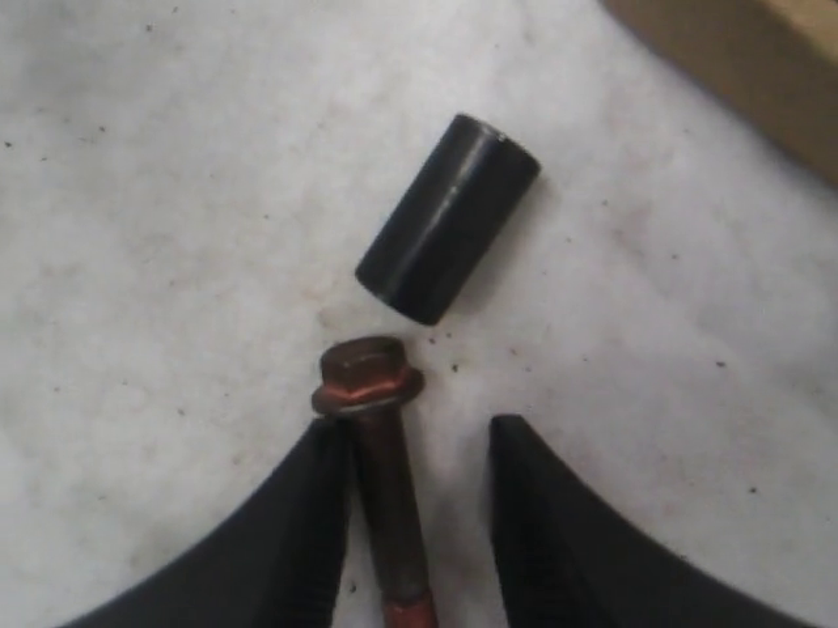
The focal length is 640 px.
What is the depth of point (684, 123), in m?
0.117
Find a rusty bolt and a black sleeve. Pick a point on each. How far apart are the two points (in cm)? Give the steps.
Rusty bolt: at (369, 390), depth: about 10.8 cm
Black sleeve: at (448, 217), depth: about 10.5 cm
Offset across the image: about 3.2 cm
Depth offset = 10.8 - 10.5 = 0.3 cm
Distance = sqrt(offset across the image^2 + depth offset^2) = sqrt(3.2^2 + 0.3^2) = 3.2 cm
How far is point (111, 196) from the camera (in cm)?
12.6
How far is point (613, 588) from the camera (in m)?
0.066
